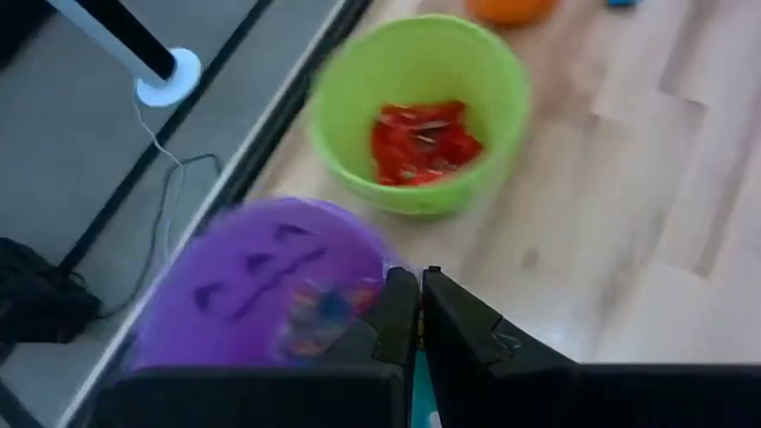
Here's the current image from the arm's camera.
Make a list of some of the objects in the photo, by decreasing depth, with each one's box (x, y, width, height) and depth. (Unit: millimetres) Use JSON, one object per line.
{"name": "black bag", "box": [0, 238, 101, 106], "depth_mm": 1207}
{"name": "green bowl", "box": [310, 15, 220, 200], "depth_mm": 320}
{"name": "purple bowl", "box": [132, 199, 268, 171], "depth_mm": 294}

